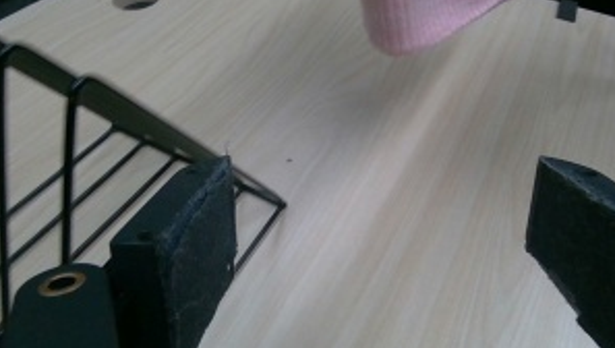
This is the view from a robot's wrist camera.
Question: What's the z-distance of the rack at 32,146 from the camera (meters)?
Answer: That's 0.371 m.

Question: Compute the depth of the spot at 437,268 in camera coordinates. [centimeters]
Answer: 29.3 cm.

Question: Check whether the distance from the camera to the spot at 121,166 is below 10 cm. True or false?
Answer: False.

